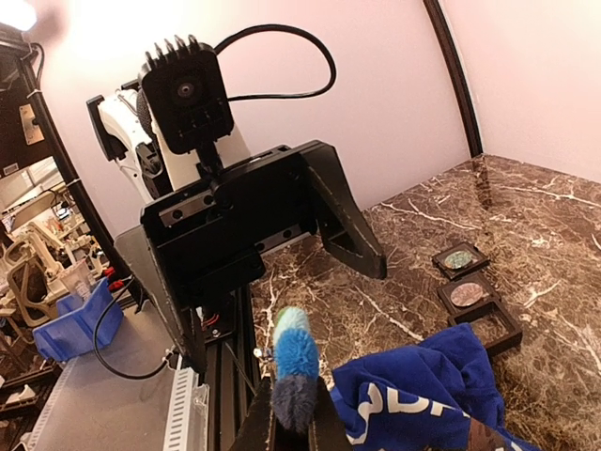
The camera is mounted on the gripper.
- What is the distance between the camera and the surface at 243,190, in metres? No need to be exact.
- It's roughly 0.18 m from the lens.
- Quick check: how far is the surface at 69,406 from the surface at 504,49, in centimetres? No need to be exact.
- Roughly 118 cm.
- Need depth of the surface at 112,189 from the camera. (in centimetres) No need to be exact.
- Close to 69 cm.
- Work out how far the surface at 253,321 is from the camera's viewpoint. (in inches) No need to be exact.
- I'd say 21 in.
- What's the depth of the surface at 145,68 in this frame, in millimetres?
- The depth is 119 mm.
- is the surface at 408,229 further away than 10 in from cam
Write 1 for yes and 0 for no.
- 1
